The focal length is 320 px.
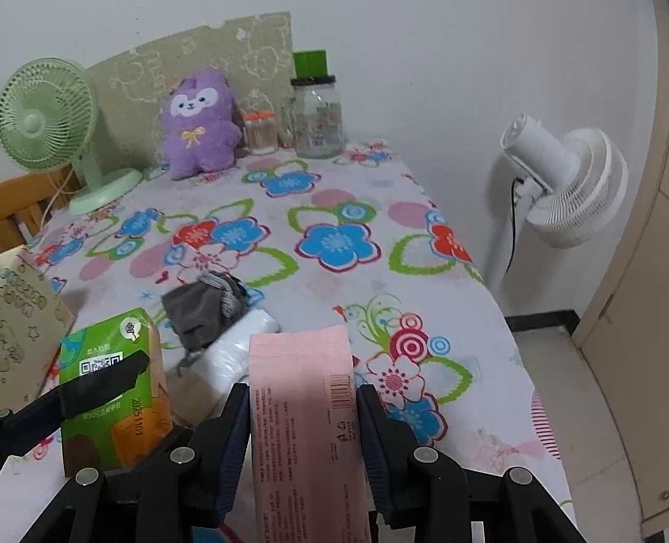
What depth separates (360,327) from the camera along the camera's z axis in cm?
22.9

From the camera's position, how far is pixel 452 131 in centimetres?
64.1

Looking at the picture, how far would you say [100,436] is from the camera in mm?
90

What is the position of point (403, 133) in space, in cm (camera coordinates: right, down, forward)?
(15.0, -29.7, 64.0)

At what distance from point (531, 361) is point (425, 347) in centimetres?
108.8

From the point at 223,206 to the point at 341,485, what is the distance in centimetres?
37.4

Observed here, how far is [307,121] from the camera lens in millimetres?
480

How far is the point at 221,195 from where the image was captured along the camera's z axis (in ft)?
1.407

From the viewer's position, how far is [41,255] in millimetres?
369

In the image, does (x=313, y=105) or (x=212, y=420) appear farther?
(x=313, y=105)

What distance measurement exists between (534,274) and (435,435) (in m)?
0.991

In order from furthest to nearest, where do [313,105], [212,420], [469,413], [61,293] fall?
1. [313,105]
2. [61,293]
3. [469,413]
4. [212,420]

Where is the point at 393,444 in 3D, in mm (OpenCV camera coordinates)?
(17, 46, 78)

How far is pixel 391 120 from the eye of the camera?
621mm

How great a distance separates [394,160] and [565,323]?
3.723ft

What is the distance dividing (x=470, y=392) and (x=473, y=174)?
0.659 metres

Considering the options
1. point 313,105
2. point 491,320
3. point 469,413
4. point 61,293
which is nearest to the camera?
point 469,413

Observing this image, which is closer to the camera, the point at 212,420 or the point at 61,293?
the point at 212,420

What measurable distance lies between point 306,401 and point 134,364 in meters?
0.075

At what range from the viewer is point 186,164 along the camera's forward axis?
49.1cm

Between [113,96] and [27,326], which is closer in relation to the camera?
[27,326]

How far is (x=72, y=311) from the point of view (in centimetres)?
25.6

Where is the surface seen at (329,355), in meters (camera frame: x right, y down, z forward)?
(-0.002, 0.030, 0.115)
